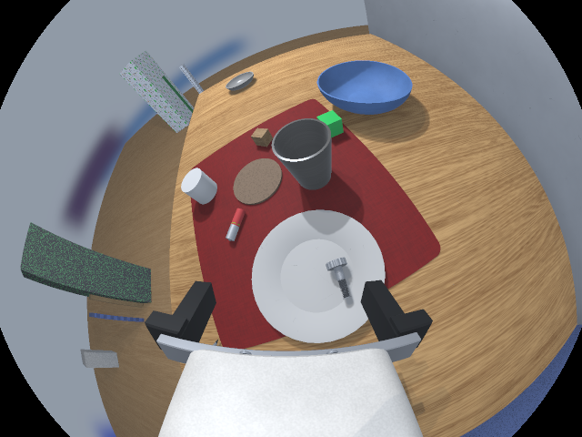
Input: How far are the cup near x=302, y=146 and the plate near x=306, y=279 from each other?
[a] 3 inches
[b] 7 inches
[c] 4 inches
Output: b
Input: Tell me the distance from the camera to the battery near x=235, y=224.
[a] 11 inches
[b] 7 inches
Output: a
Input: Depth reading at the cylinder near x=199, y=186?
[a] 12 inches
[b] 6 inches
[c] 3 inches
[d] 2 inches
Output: a
